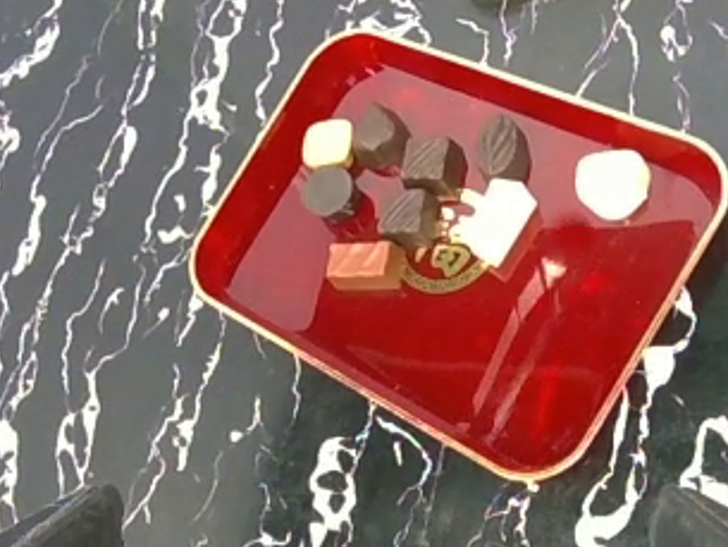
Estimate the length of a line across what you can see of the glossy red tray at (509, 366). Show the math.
Real span ≈ 16.6 cm
Opposite edges: (363, 392), (541, 89)
Span in pixels = √((541 - 363)² + (392 - 89)²) = 351 px
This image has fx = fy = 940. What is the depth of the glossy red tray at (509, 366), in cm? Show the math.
Depth = focal length · real span / span in pixels = 940 · 16.6 / 351 = 44.5 cm
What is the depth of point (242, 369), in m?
0.487
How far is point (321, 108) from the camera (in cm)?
50.8
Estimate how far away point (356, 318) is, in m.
0.465
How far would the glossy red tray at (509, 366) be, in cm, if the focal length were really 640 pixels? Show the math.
Depth = focal length · real span / span in pixels = 640 · 16.6 / 351 = 30.3 cm
